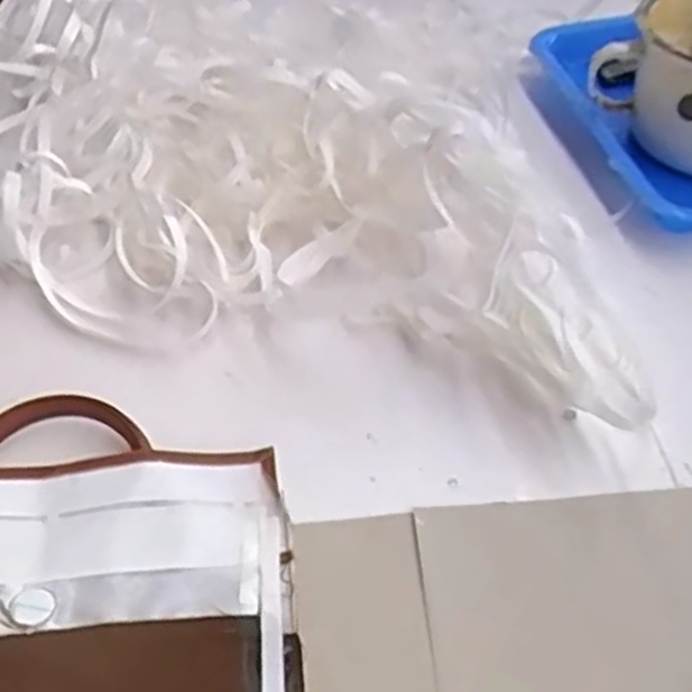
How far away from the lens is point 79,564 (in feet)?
1.334

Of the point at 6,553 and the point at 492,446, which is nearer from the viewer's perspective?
the point at 6,553

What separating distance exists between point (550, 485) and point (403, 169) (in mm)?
223

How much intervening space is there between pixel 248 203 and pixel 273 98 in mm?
72

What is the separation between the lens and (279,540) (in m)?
0.417

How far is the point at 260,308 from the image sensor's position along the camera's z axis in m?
0.548

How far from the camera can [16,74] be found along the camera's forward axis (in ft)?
2.351

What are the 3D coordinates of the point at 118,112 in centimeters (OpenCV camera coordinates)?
(-16.3, -16.6, 63.1)

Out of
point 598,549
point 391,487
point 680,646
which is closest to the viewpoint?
point 680,646

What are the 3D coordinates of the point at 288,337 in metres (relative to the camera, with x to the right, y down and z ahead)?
(-0.036, -0.005, 0.540)

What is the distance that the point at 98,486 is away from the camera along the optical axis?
439 mm

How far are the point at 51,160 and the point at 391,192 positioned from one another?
0.728 feet

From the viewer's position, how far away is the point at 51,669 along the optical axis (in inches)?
14.58

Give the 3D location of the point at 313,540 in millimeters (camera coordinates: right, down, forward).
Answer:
(-16, 98, 420)

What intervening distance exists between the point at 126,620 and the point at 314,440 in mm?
143

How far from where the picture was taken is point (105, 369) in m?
0.517

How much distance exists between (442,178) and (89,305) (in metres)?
0.242

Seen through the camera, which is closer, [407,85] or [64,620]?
[64,620]

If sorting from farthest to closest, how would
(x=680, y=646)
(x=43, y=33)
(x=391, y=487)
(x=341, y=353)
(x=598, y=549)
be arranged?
(x=43, y=33)
(x=341, y=353)
(x=391, y=487)
(x=598, y=549)
(x=680, y=646)

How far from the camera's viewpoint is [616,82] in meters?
0.689

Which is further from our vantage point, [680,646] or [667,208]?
[667,208]

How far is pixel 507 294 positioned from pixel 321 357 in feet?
0.405

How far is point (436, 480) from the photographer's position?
1.465 feet
